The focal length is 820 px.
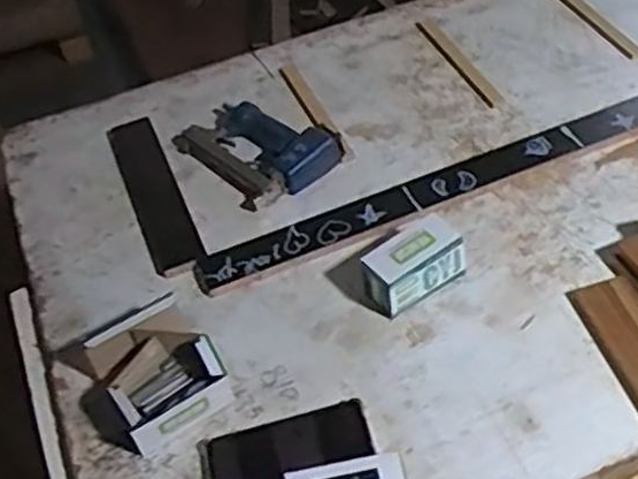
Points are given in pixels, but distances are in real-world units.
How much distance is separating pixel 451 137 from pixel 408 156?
0.068m

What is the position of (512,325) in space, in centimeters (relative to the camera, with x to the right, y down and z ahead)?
(21.3, 9.5, 89.4)

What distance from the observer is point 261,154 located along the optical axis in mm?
1110

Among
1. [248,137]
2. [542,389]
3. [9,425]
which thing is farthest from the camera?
[9,425]

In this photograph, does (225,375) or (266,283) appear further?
(266,283)

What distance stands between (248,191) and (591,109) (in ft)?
1.593

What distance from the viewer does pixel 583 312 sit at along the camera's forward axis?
0.888 meters

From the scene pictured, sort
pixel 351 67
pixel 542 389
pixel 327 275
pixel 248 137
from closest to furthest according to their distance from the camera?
pixel 542 389 → pixel 327 275 → pixel 248 137 → pixel 351 67

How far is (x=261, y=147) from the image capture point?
1120 millimetres

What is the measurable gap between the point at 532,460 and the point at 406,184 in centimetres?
39.2

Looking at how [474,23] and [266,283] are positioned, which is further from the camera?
[474,23]

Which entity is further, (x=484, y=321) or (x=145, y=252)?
(x=145, y=252)

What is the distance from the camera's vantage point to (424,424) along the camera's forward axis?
0.826 meters

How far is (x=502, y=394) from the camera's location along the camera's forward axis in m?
0.842

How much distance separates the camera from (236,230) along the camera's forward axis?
1.025 metres

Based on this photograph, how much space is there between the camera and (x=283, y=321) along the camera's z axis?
0.920 metres

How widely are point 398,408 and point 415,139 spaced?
0.417 meters

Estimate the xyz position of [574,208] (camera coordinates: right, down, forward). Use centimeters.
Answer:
(31.6, -3.8, 99.9)

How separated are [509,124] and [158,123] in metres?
0.502

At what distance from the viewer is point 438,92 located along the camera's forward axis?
117.5 centimetres

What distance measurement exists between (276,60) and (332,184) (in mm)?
291

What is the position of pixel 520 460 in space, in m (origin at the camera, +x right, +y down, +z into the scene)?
(0.198, 0.216, 0.794)

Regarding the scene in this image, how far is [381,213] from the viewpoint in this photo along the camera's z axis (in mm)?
1011
